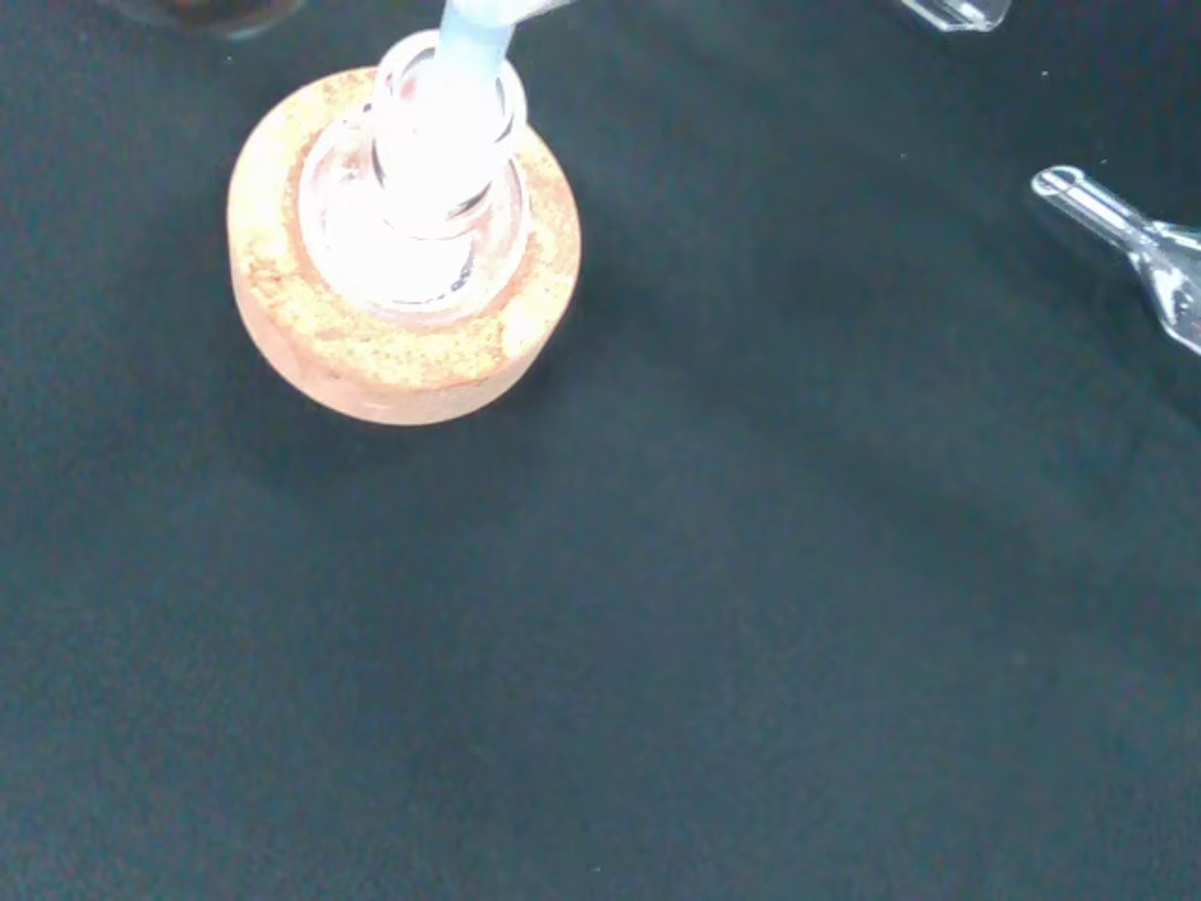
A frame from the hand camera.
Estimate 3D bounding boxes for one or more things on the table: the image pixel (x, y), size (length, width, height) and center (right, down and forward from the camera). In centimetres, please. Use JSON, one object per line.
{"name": "round cork ring", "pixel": [351, 361], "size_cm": [7.7, 7.3, 2.9], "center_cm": [-4.7, -4.3, 27.0]}

